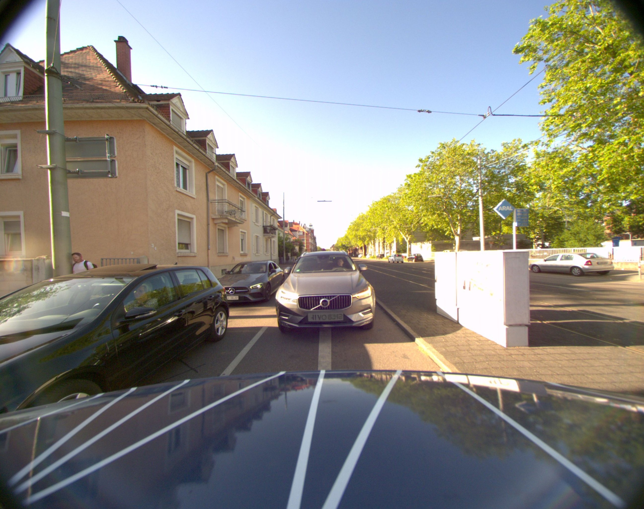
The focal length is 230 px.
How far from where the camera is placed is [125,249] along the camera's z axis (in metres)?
9.25

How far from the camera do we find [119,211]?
30.2 feet

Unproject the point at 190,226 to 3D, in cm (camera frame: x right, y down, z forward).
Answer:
(-736, -169, 1250)

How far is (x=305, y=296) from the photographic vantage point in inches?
156

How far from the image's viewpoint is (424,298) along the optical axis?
7483 mm

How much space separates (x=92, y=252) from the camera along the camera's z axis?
9231 millimetres

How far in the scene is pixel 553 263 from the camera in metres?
15.1

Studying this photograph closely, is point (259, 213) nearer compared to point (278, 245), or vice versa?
point (259, 213)

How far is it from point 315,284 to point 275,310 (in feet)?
3.38

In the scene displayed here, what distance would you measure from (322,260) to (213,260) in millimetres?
11335

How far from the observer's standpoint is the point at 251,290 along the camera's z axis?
283 inches

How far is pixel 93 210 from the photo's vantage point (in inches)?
362

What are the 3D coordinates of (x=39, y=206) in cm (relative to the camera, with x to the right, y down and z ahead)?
(-1154, -205, 921)

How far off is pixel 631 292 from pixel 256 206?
25.0 metres

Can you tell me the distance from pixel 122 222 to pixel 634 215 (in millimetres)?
62962

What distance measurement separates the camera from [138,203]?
918 cm

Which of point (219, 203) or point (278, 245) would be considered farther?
point (278, 245)

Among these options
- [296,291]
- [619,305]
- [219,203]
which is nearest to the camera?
[296,291]

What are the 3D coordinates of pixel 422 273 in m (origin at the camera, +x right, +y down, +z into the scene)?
(6.95, 1.17, 15.75)

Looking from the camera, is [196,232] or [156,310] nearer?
[156,310]

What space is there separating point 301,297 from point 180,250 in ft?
35.1

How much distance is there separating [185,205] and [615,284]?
69.9ft

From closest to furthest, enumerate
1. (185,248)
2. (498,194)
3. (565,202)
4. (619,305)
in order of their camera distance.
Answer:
(619,305), (185,248), (498,194), (565,202)
